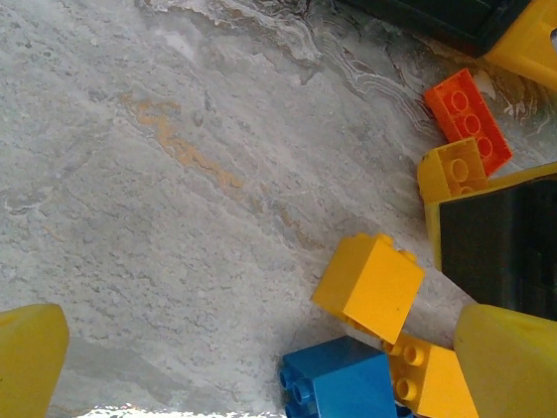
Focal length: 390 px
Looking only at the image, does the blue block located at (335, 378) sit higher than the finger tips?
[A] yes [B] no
B
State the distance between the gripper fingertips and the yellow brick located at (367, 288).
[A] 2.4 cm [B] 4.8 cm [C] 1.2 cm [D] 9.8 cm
D
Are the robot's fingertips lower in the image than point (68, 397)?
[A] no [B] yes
A
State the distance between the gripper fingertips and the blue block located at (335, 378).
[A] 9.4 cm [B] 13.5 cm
A
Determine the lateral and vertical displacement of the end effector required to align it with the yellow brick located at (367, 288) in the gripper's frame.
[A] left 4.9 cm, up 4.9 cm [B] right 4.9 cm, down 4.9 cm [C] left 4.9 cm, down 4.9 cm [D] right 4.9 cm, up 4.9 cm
B
